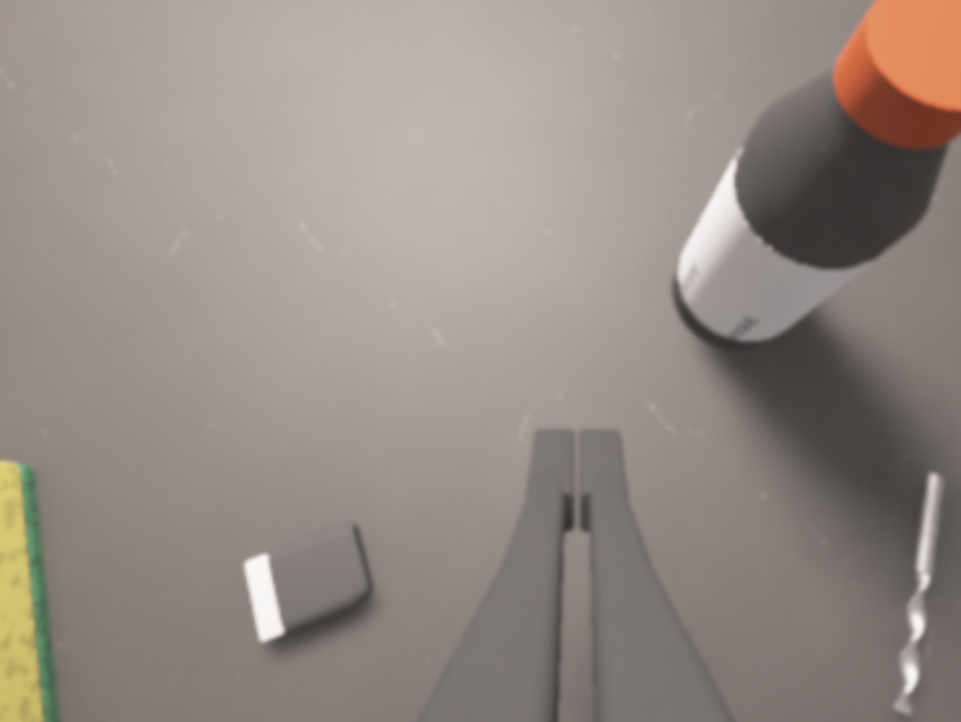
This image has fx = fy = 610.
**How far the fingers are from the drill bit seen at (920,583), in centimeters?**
14.4 centimeters from the fingertips.

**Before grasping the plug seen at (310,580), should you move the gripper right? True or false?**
False.

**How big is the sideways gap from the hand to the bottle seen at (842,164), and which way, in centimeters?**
Something like 5.8 centimeters to the right.

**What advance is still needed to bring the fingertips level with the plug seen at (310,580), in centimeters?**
About 2.5 centimeters, forward only.

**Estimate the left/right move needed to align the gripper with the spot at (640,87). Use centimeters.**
2.8 centimeters to the right, roughly.

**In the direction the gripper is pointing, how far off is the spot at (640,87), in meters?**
I'd say 0.162 meters.

